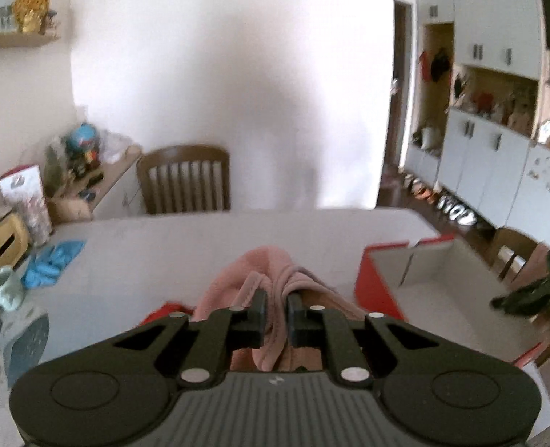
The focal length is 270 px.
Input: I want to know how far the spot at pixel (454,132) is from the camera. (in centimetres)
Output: 199.3 centimetres from the camera.
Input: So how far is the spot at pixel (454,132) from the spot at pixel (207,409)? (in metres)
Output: approx 2.709 metres
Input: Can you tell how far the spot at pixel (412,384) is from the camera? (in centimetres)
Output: Around 4.9 centimetres.
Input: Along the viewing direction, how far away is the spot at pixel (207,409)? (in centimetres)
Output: 4.5 centimetres or so.
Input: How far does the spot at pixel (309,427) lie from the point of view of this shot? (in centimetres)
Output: I'd say 4.1 centimetres.
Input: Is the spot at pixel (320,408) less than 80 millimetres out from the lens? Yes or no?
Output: Yes
